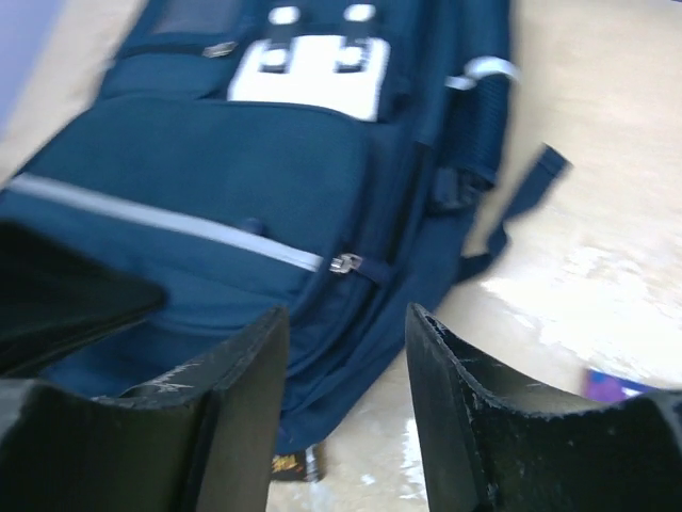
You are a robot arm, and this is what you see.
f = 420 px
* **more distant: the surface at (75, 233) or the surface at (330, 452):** the surface at (330, 452)
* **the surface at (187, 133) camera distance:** 10.6 inches
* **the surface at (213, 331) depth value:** 9.0 inches
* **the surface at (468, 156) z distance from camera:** 11.2 inches
